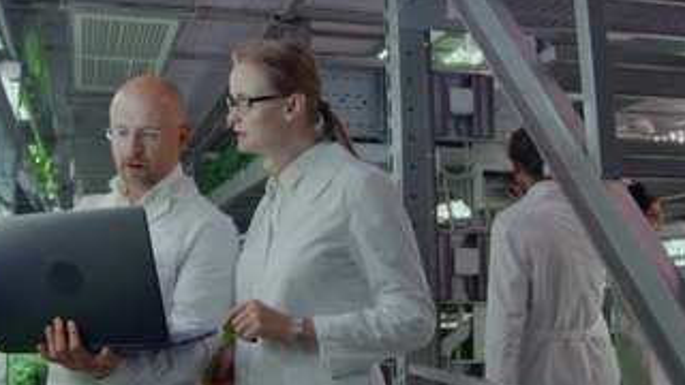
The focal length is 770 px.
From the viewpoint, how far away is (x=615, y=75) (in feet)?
6.95

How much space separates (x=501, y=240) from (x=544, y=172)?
465 mm

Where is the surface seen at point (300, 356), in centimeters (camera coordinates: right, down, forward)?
(-9, 34, 160)

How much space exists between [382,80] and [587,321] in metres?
2.18

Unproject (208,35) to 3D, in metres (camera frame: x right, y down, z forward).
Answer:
(-0.85, -1.00, 4.81)

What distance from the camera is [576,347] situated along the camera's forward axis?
2788mm

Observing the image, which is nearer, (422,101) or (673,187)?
(422,101)

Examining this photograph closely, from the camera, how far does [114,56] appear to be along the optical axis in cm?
426

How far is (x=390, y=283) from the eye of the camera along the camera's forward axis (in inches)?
63.0

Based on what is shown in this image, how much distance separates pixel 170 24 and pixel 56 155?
15.4 feet

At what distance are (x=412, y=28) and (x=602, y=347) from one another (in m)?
1.32

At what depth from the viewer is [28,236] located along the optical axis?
1324 millimetres

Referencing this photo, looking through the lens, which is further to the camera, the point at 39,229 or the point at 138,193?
the point at 138,193

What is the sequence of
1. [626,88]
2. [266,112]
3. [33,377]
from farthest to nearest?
[33,377]
[626,88]
[266,112]

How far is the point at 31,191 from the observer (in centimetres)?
501

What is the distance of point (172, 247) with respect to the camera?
1.74m

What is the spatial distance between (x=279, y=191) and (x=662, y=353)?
85 centimetres

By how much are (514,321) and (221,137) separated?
534 cm

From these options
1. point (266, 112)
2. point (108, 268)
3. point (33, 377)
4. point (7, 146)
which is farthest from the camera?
point (33, 377)

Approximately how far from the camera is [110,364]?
4.79 feet

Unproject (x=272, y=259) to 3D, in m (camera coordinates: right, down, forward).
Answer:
(-0.16, 0.15, 1.70)

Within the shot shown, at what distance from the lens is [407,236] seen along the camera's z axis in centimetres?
165
